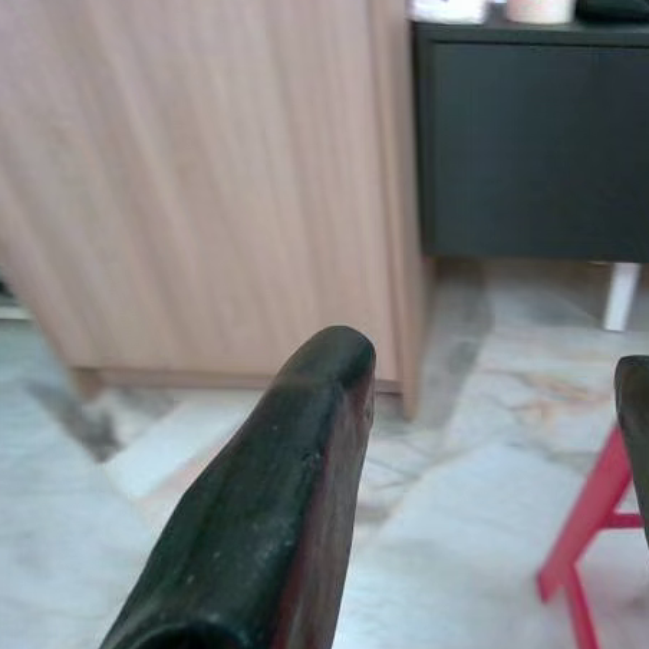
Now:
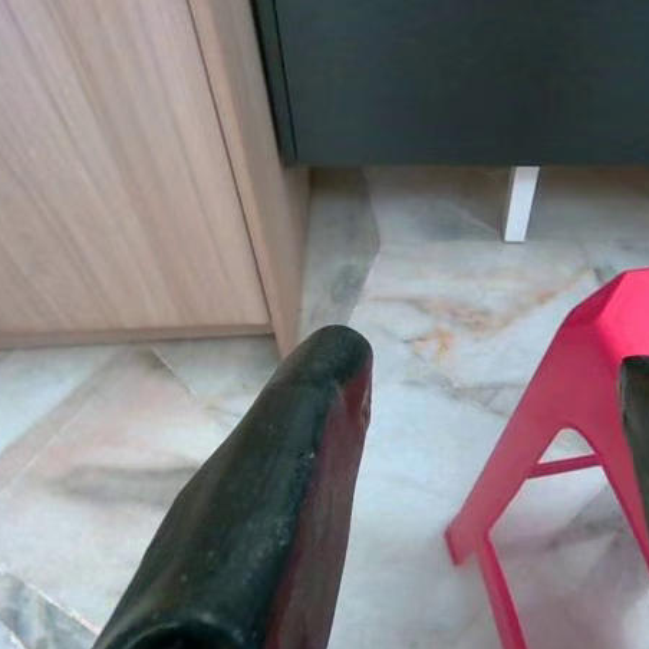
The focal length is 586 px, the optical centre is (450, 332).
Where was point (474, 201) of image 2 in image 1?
[577, 294]
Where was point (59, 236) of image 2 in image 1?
[255, 298]
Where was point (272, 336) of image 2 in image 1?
[398, 394]
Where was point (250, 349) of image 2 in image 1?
[379, 404]
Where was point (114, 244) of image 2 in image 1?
[292, 307]
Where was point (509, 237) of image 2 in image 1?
[608, 326]
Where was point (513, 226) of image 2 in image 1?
[613, 316]
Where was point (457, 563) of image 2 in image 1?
[545, 601]
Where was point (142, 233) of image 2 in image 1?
[314, 299]
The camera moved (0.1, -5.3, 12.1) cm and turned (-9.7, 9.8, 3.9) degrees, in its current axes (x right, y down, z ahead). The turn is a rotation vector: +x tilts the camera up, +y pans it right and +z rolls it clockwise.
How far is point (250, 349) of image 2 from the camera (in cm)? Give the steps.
In image 1: (379, 404)
Lens distortion: small
Corrected for the turn = (379, 404) rotated by (9.7, -9.8, -3.9) degrees = (277, 313)
Parallax in y = 313 - 349 = -36 px
Pixels from centre = 313 - 332 = -19 px
Depth = (focal length · move down - pixels from centre · move ahead) / parallax = (586 · (-5.3) - (-19) · 12.1) / (-36) = (-3105.8 - (-229.9)) / (-36) = -2875.9 / (-36) = 79.9 cm
